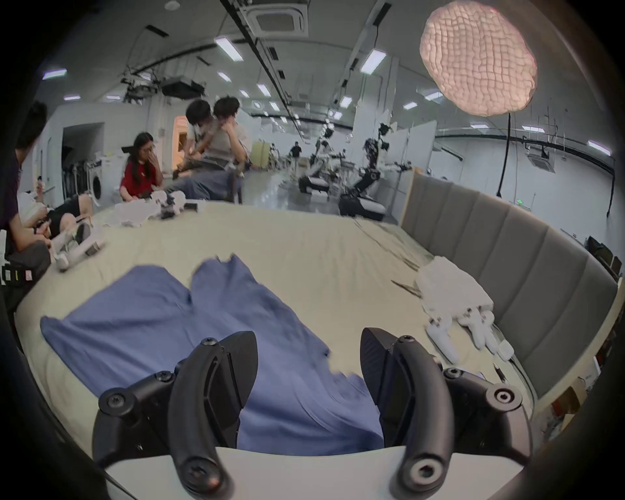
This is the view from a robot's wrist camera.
farther one between the surface at (254, 195) and the surface at (358, 114) = surface at (358, 114)
the surface at (373, 108) camera depth (m) = 4.48
camera-to-surface at (217, 118) distance (m) = 1.14
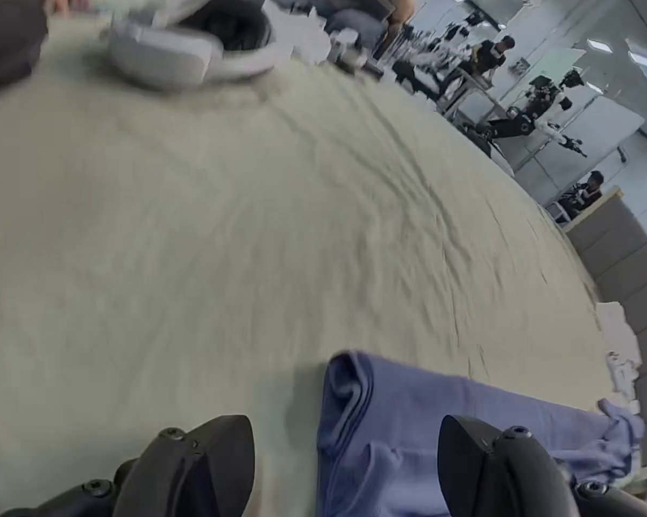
farther one between the surface at (274, 415) and the surface at (166, 221) = surface at (166, 221)
the surface at (208, 325) camera depth (m) = 0.15
camera-to-surface at (263, 170) distance (m) = 0.25
